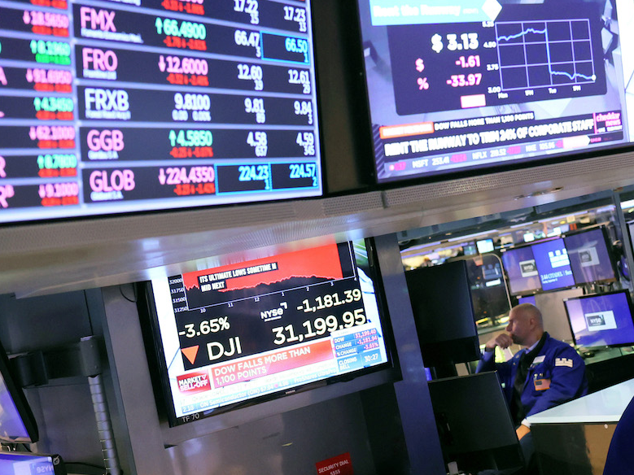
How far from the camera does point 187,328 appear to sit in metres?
3.09

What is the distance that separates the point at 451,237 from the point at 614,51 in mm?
4586

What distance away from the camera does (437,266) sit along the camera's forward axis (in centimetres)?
447

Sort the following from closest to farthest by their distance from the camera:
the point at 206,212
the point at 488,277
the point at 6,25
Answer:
the point at 6,25
the point at 206,212
the point at 488,277

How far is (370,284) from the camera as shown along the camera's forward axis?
3.55 metres

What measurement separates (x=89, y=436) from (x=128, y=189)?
197 cm

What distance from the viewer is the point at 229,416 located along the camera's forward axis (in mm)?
3134

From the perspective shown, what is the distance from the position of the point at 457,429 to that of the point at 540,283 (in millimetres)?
3829

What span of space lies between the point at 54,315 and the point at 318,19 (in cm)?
173

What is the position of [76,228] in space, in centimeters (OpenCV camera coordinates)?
(-39, -1, 156)

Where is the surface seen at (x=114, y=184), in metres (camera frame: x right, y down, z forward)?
(-0.34, -0.09, 1.61)

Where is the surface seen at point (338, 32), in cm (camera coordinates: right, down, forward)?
(5, -48, 215)

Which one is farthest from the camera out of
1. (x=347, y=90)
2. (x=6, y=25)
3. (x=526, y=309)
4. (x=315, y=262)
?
(x=526, y=309)

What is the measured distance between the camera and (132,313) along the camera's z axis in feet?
9.90

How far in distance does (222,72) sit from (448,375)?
127 inches

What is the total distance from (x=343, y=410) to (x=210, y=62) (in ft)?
6.94

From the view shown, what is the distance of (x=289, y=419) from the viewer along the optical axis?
3.47 metres

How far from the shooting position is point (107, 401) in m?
3.02

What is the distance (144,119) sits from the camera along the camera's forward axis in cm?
165

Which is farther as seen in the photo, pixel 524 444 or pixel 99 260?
pixel 524 444

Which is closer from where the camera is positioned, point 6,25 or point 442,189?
point 6,25

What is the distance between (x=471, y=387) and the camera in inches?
159

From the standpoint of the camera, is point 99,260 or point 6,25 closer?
point 6,25
